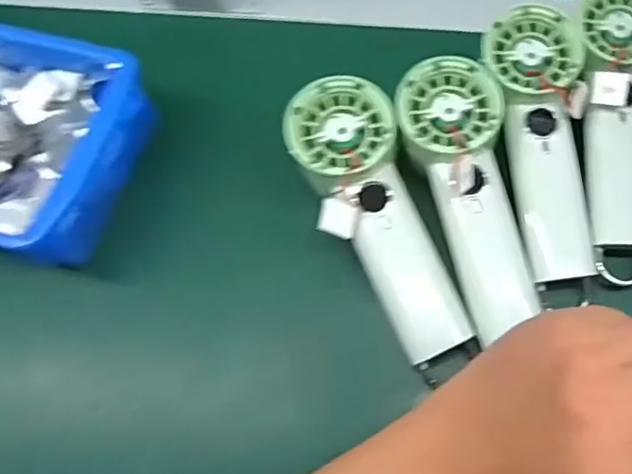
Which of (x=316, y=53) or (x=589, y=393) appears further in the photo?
(x=316, y=53)

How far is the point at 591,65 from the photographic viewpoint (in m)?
0.350

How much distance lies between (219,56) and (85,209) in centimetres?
23.3

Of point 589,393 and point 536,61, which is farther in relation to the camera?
point 536,61

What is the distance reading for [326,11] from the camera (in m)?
0.488

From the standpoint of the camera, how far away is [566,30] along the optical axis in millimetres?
355

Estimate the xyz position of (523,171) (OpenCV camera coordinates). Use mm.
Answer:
(129, -40, 354)

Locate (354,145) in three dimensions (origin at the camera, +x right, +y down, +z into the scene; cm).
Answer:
(2.5, -5.6, 36.6)

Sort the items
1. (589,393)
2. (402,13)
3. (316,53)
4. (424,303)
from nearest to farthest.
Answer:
(589,393) → (424,303) → (402,13) → (316,53)

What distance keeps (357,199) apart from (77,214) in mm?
168

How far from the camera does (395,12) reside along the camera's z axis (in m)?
0.478

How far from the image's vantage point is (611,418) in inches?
7.78

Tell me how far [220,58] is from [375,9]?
0.536 ft

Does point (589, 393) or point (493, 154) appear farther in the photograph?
point (493, 154)

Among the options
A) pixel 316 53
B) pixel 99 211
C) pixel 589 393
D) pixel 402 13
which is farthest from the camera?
pixel 316 53

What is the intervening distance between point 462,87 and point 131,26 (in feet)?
1.036

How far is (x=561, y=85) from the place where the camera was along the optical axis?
0.344 meters

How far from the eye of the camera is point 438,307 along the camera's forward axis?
343mm

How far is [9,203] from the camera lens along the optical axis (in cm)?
41.9

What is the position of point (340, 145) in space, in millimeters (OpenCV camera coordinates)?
(16, -56, 368)

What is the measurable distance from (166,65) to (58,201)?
0.741 ft

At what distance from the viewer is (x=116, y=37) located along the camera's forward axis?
21.50 inches
